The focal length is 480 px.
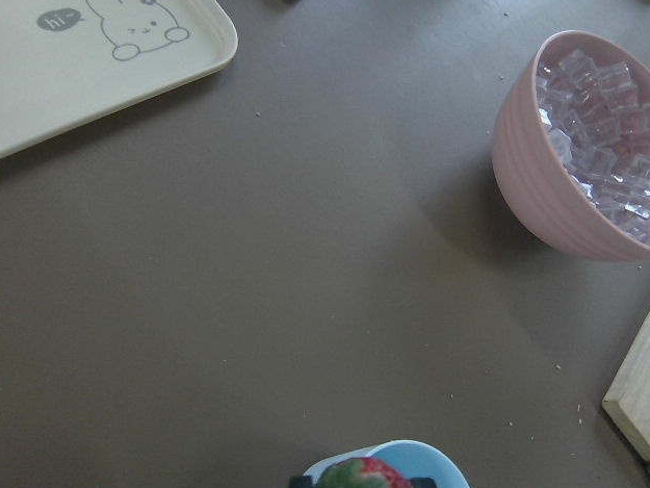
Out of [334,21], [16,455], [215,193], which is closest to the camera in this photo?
[16,455]

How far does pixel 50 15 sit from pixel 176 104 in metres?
0.097

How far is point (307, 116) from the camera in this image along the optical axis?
1.237 ft

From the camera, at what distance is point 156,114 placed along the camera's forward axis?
1.069 feet

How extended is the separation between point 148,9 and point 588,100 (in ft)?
1.224

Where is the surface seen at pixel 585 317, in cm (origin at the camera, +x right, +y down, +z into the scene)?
(22.9, 6.5, 42.3)

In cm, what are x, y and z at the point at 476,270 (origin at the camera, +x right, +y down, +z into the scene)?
(12.3, 2.1, 39.2)

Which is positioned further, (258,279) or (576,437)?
(576,437)

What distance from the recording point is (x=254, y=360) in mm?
294

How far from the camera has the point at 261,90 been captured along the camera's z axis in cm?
36.8

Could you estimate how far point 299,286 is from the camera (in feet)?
1.061

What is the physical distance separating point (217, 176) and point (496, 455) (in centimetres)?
27.5

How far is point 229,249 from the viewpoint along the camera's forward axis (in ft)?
1.027

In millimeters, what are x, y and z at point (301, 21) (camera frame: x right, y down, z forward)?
(-20, -188, 409)

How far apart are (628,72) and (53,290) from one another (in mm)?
476

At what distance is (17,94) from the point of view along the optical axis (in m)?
0.292

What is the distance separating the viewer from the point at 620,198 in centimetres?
41.0

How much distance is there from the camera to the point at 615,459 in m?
0.381

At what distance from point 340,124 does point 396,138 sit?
52 mm

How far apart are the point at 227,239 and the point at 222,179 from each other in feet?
0.143

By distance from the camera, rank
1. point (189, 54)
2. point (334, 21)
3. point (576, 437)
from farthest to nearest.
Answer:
1. point (334, 21)
2. point (576, 437)
3. point (189, 54)

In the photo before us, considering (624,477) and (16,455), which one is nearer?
(16,455)
